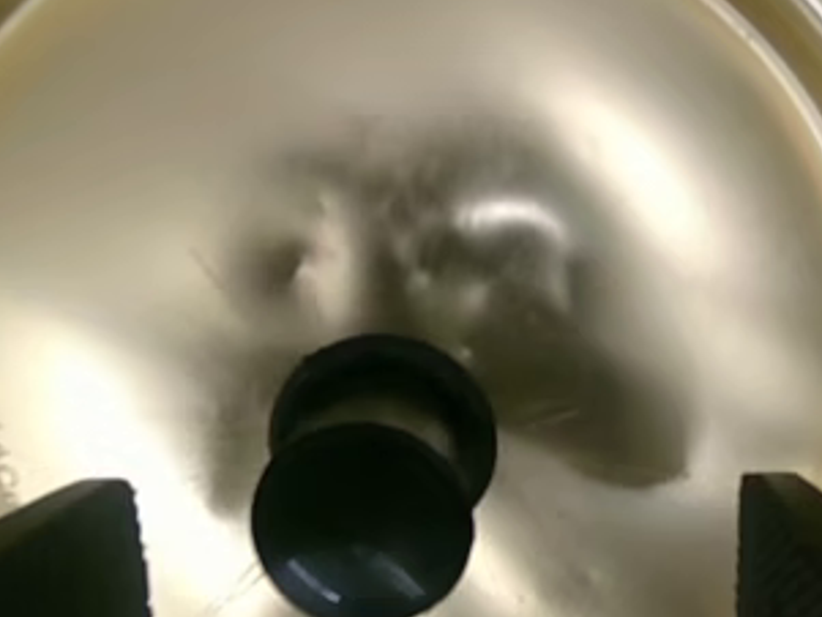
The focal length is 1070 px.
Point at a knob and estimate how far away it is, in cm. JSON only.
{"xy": [370, 514], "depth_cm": 11.2}
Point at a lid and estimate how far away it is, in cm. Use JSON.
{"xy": [479, 83], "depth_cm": 13.5}
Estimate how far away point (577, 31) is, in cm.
13.4
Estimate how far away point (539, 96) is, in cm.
13.6
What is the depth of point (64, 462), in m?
0.143
